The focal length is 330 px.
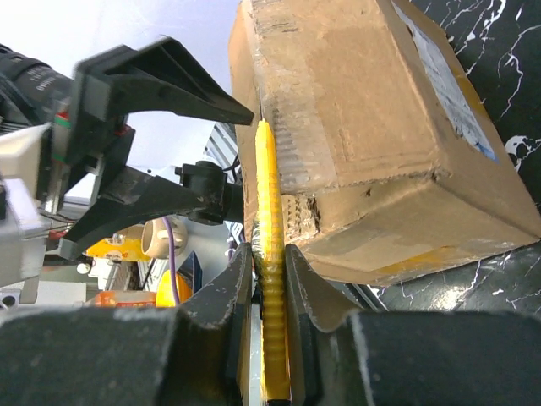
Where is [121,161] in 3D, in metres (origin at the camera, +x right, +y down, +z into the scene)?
(-0.121, -0.036, 0.261)

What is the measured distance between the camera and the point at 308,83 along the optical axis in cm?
17.8

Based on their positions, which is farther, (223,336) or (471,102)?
(471,102)

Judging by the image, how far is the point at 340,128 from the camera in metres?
0.163

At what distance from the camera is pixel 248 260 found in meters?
0.120

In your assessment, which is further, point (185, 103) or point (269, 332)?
point (185, 103)

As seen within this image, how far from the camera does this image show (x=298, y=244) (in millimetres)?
205

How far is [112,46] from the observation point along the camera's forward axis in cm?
61.7

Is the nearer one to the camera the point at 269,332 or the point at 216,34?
the point at 269,332

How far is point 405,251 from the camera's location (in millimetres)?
236

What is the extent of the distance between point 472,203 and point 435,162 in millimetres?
46

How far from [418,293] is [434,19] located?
297mm

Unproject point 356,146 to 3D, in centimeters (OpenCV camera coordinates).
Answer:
(3.9, -2.8, 15.7)

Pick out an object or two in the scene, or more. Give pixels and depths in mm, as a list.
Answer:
- yellow cutter (265,186): 131 mm

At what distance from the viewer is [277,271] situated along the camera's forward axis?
11.9cm

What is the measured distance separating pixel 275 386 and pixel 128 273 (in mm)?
1359

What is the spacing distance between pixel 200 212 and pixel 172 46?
297mm

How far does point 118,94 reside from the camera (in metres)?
0.172
